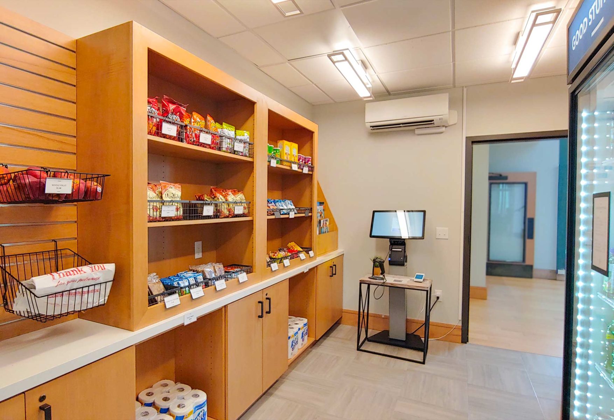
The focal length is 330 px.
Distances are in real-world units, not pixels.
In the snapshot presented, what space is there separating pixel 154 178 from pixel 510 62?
3159 mm

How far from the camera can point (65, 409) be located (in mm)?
1237

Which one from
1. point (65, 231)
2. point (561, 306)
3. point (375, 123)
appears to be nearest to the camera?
point (65, 231)

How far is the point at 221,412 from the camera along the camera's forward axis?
208cm

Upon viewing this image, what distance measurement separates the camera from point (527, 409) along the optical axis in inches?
98.7

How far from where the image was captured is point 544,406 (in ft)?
8.31

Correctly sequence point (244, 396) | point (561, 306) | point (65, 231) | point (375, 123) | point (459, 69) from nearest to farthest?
point (65, 231) < point (244, 396) < point (459, 69) < point (375, 123) < point (561, 306)

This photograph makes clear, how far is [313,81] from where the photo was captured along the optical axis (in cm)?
355

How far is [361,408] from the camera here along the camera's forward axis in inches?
98.6

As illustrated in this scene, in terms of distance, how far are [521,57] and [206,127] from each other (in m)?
2.40

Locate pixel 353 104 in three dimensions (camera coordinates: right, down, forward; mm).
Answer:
(581, -1336, 4199)

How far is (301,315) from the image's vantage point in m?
3.43

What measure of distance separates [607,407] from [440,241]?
238cm

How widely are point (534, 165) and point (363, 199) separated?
518 centimetres

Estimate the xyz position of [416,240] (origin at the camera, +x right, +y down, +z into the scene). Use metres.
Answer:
(1.28, 0.36, 3.90)

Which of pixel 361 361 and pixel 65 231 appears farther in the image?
pixel 361 361

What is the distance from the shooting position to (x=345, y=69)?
9.21 ft

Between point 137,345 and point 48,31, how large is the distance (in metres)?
1.79

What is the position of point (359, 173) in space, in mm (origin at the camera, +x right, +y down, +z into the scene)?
(660, -458, 4172)

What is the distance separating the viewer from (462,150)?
369cm

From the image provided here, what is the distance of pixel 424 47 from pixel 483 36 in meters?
0.43

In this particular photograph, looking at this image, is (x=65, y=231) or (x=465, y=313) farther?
(x=465, y=313)

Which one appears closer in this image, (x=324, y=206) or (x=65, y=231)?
(x=65, y=231)
